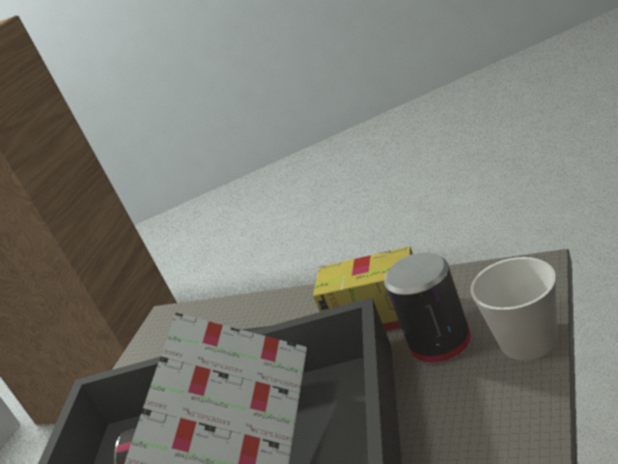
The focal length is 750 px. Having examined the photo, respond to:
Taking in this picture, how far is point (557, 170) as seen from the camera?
99.79 inches

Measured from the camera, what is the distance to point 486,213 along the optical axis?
8.107 ft

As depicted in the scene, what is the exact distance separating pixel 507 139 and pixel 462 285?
2005mm

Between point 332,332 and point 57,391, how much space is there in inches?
62.31

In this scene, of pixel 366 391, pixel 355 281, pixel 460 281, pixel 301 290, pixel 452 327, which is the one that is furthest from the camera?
pixel 301 290

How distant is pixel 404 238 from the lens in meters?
2.522

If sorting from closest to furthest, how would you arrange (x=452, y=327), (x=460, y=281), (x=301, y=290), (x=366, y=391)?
(x=366, y=391), (x=452, y=327), (x=460, y=281), (x=301, y=290)

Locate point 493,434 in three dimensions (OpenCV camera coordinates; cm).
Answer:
(18.4, 20.1, 74.8)

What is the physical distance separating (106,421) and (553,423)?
0.566 metres

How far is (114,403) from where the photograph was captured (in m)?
0.969

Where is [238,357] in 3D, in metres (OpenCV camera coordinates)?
(-0.079, 0.139, 0.834)

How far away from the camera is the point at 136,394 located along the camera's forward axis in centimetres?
96.0

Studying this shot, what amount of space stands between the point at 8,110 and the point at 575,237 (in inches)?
61.91

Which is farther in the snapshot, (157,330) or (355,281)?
(157,330)

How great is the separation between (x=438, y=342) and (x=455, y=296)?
5.5 centimetres

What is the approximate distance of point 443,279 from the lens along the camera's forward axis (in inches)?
32.13

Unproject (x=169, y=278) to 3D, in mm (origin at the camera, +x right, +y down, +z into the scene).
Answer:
(-534, 179, 2884)

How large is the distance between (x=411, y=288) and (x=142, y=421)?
1.021 feet

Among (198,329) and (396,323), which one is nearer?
(198,329)

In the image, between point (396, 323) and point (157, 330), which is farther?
point (157, 330)

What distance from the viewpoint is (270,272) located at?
2.650 meters

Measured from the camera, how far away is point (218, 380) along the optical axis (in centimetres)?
80.6

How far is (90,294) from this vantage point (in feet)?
6.434
